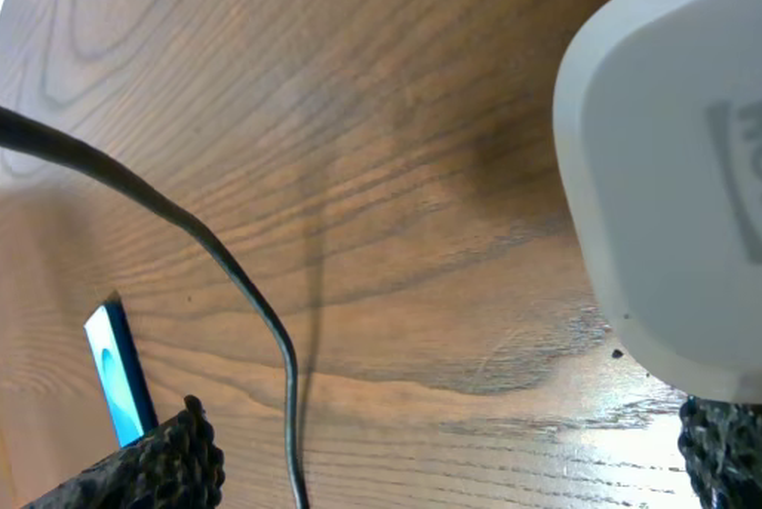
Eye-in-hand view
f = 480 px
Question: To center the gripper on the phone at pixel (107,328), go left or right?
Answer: It's left for the phone at pixel (107,328).

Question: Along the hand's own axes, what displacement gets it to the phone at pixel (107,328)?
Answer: The gripper should go 0.231 m left, 0.124 m down and 0.205 m forward.

